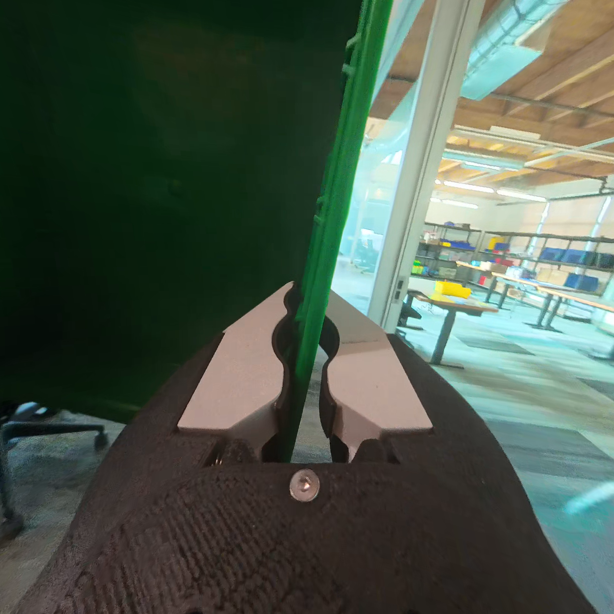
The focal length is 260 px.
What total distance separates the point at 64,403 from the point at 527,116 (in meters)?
6.179

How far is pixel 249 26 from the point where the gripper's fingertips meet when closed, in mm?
139

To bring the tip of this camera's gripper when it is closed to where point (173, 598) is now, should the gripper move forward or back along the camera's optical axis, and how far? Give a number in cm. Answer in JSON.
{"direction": "back", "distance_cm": 11.5}

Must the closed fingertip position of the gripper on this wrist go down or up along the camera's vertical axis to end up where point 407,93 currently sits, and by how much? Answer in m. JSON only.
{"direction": "up", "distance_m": 1.079}

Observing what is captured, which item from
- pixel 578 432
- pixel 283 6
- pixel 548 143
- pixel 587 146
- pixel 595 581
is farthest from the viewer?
pixel 587 146

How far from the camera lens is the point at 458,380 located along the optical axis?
95.01 inches

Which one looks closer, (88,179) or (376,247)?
(88,179)

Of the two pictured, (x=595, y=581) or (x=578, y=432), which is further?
(x=578, y=432)

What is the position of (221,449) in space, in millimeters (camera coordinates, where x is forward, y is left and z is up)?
(61, 20, -34)

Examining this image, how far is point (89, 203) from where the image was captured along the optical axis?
6.58 inches

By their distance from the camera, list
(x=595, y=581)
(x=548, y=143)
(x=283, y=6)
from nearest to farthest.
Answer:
(x=283, y=6) < (x=595, y=581) < (x=548, y=143)

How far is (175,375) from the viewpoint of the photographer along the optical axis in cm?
7.9

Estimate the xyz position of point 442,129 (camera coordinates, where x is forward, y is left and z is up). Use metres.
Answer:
(0.928, -0.487, 0.639)

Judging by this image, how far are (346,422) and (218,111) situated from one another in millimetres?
176

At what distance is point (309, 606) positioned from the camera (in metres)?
0.037

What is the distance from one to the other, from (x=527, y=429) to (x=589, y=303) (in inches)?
122.52

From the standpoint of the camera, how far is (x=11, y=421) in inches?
43.39

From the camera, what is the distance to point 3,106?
14.1cm

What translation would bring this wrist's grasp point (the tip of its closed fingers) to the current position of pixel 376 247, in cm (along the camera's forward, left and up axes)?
(114.7, -35.0, 28.9)

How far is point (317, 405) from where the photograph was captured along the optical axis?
1.715 meters

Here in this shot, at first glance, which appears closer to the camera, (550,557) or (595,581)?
(550,557)

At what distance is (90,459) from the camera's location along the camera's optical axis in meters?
1.166

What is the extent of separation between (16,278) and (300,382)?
0.197 m

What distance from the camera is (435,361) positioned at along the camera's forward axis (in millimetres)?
2627

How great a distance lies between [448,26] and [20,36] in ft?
3.929

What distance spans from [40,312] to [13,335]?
0.063 feet

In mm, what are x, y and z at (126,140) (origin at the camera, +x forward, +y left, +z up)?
(157, 110, 102)
